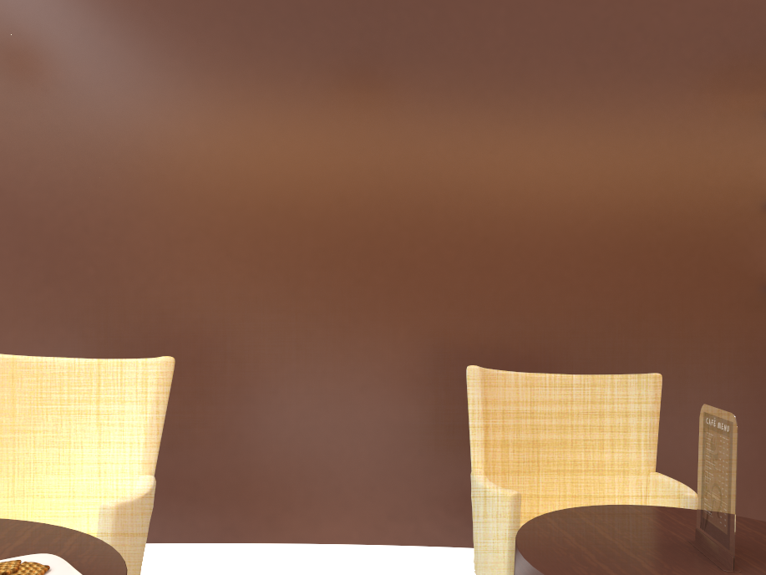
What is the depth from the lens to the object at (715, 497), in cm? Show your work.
Edge pixels: (718, 408), (714, 562)
Actual size across the line of sight ≈ 35.6 cm
Size in the image = √((718 − 714)² + (562 − 408)²) = 154 px
Focal length ≈ 740 px
Distance = focal length × actual size ÷ size in the image = 740 × 35.6 ÷ 154 = 171.1 cm
